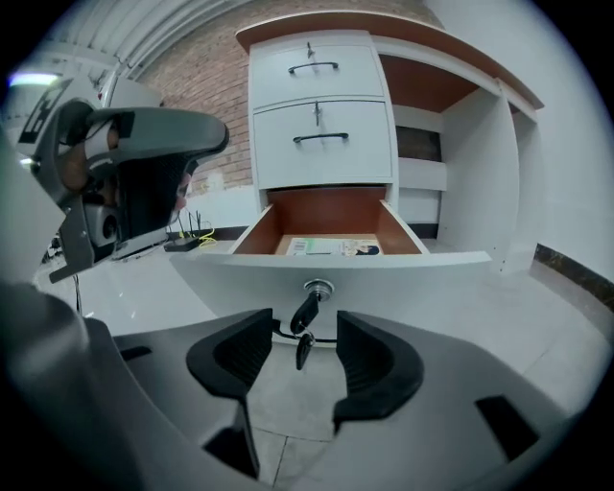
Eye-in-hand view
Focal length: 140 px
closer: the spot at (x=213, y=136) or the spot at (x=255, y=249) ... the spot at (x=213, y=136)
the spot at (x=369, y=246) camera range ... 12.2 inches
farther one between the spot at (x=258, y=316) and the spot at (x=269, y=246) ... the spot at (x=269, y=246)
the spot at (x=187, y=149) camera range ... 2.8 inches
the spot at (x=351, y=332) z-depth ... 2.8 inches
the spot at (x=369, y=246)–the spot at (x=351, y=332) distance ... 10.7 inches
